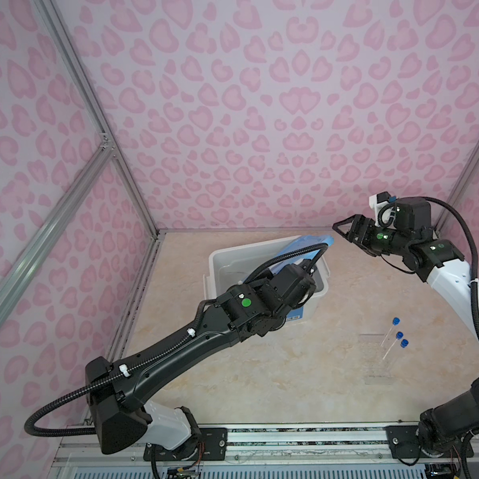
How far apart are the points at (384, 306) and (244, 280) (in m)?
0.625
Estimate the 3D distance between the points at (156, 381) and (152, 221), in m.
0.919
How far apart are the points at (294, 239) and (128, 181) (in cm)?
62.3
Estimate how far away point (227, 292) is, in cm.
49.4
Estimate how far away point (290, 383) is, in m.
0.849
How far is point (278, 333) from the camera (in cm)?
94.1
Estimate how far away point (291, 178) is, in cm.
108.7
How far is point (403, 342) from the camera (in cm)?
75.4
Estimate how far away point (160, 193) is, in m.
1.131
